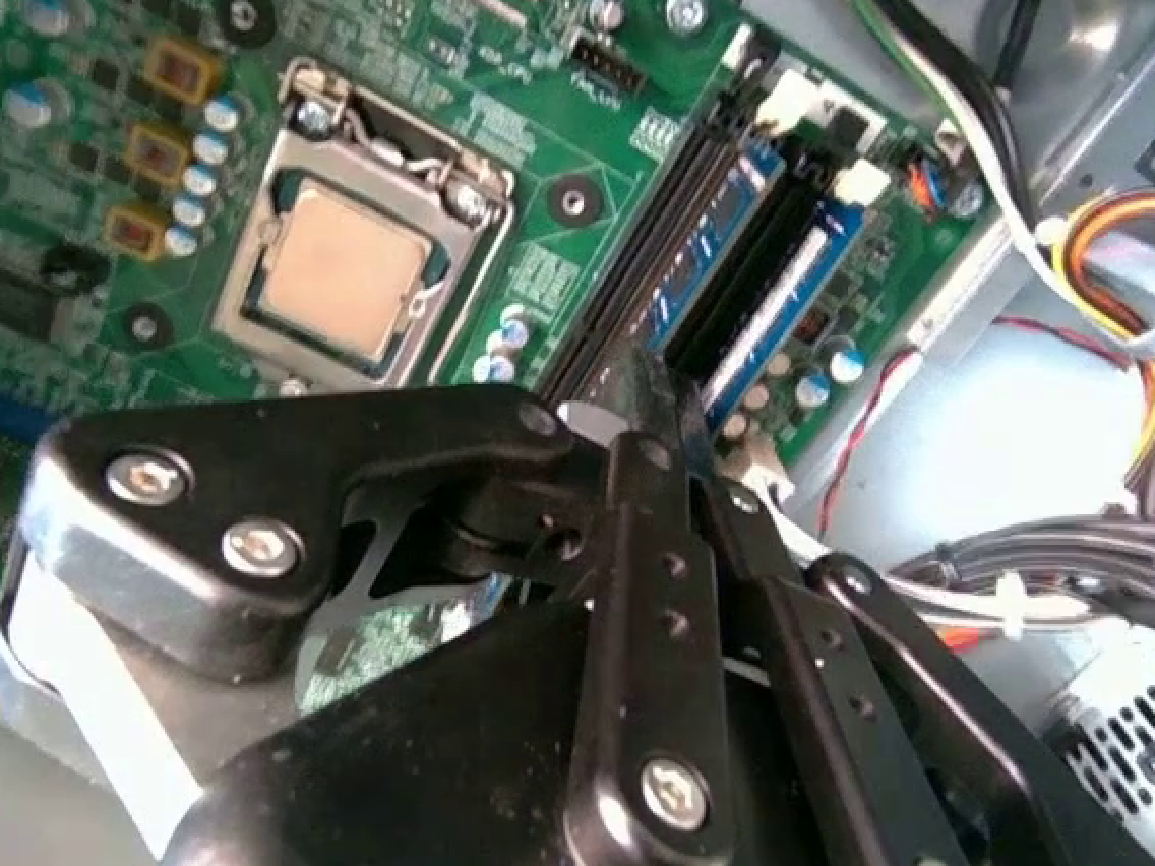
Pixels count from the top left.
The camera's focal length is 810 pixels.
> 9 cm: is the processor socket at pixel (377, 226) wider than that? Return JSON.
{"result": false}
